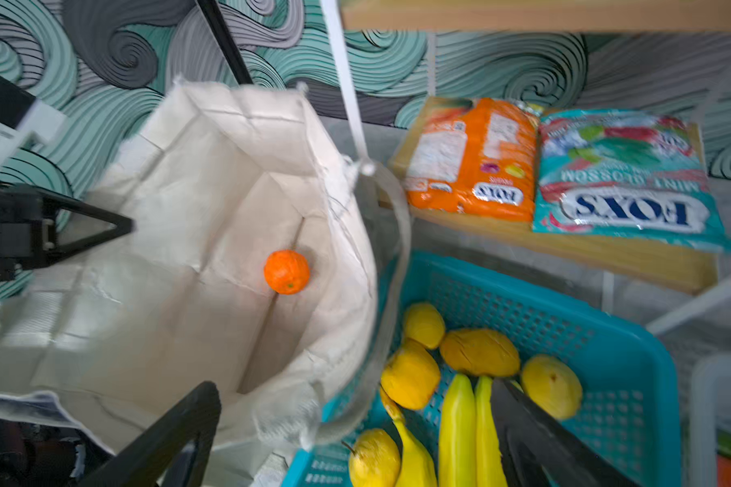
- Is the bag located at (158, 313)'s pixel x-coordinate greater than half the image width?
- no
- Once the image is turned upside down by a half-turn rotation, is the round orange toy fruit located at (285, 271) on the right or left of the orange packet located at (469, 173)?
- right
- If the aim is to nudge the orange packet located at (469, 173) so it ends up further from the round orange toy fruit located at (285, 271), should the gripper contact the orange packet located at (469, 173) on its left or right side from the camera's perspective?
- left
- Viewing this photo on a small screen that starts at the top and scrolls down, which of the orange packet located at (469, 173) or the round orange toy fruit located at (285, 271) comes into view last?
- the round orange toy fruit
